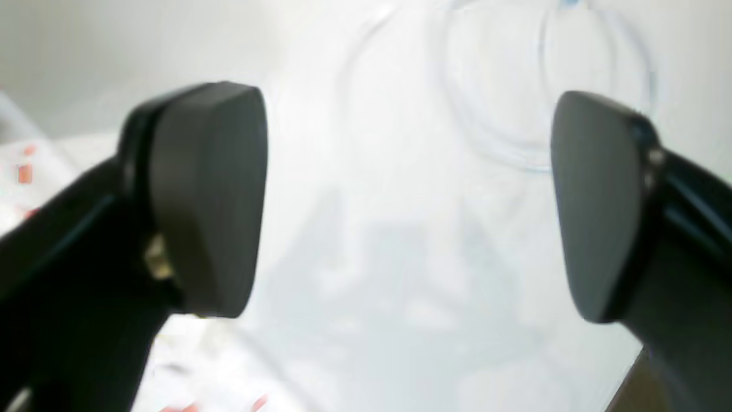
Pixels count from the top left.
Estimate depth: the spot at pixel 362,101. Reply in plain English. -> The spot at pixel 362,101 sits 33.8 cm from the camera.
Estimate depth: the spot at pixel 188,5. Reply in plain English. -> The spot at pixel 188,5 sits 31.2 cm from the camera.
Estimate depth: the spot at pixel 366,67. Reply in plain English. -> The spot at pixel 366,67 sits 34.2 cm from the camera.
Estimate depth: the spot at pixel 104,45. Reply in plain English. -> The spot at pixel 104,45 sits 29.6 cm from the camera.
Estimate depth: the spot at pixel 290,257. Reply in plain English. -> The spot at pixel 290,257 sits 31.1 cm from the camera.
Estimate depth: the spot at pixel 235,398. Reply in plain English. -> The spot at pixel 235,398 sits 29.3 cm from the camera.
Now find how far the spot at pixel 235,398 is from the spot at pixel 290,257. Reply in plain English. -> Going straight from the spot at pixel 290,257 to the spot at pixel 235,398 covers 7.9 cm.
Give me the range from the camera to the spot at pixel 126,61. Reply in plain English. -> The z-distance from the camera to the spot at pixel 126,61 is 29.8 cm.
